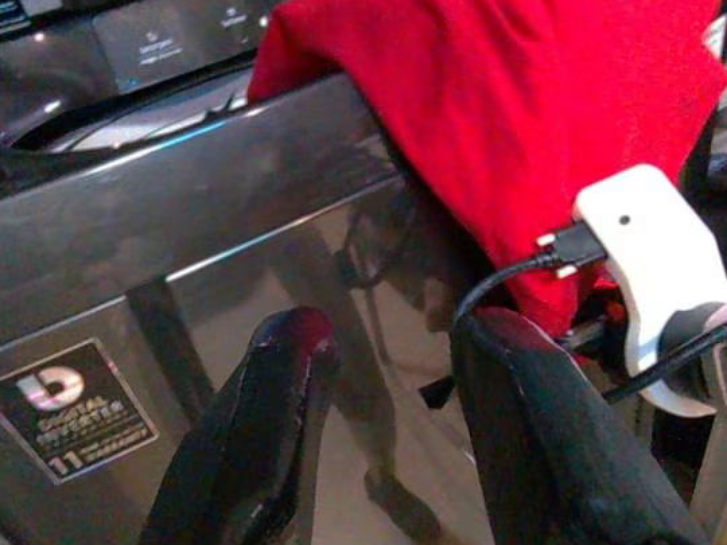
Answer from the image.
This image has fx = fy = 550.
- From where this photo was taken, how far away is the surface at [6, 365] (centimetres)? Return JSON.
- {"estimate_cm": 20.0}
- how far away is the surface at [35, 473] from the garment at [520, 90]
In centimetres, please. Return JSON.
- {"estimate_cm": 25.8}
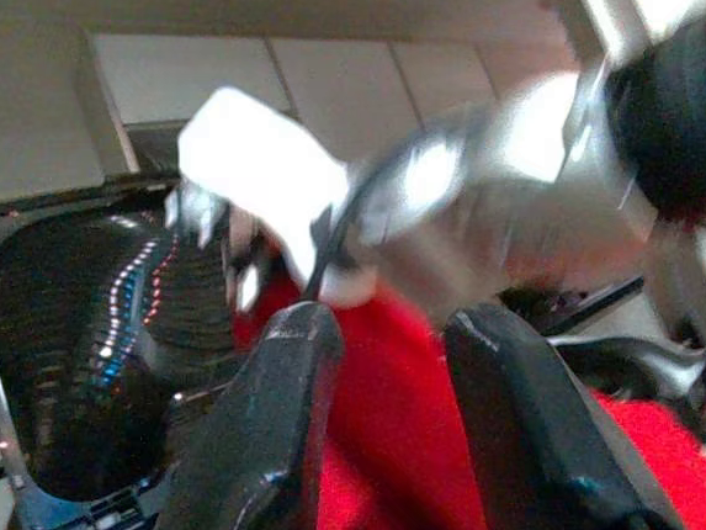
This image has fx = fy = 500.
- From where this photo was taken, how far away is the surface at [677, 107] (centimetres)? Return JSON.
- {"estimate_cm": 14.9}
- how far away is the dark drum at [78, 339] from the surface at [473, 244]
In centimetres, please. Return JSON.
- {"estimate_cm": 45.9}
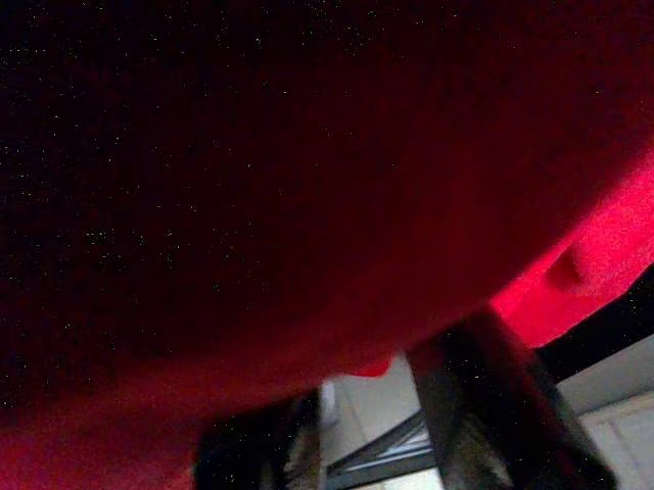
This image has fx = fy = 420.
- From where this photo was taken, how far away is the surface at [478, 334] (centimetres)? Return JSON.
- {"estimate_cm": 6.8}
